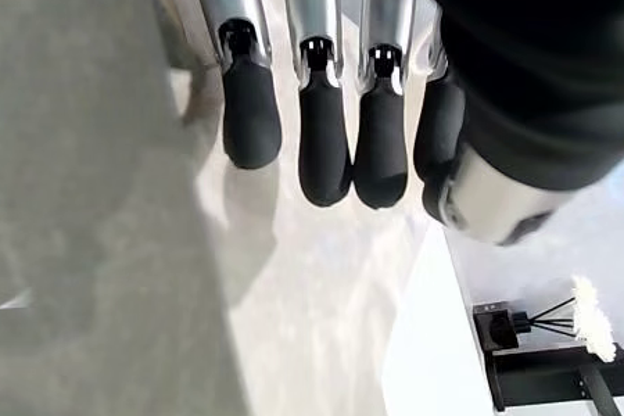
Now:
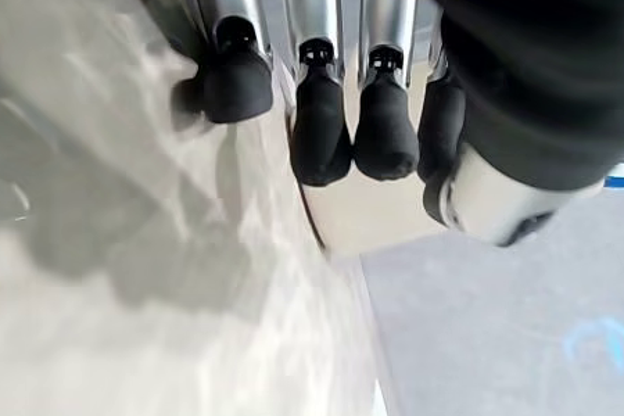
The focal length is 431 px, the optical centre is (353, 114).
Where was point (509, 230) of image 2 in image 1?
on the gripper
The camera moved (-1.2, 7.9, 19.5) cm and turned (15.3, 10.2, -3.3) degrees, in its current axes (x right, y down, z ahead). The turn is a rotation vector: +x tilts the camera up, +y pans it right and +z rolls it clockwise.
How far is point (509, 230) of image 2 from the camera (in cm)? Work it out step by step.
Same point in image 1: it moves with the camera, so can't triangulate
Depth by eye ≈ 10.2 cm
